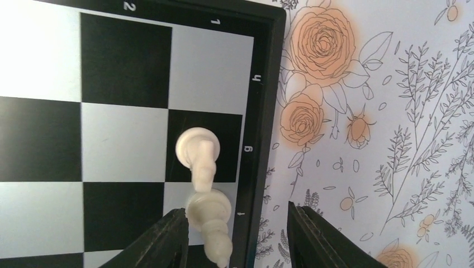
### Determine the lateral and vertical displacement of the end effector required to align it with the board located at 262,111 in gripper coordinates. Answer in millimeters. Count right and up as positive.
8, 35

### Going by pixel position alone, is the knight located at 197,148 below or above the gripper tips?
above

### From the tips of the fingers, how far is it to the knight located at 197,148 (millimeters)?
35

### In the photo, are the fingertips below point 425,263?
no

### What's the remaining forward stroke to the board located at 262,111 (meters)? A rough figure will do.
0.03

